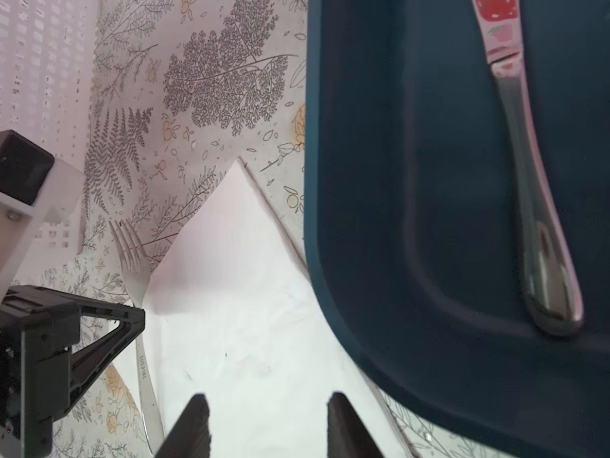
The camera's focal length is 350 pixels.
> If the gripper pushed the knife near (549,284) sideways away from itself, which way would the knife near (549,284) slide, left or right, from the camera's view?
right
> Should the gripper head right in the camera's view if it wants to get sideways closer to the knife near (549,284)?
yes
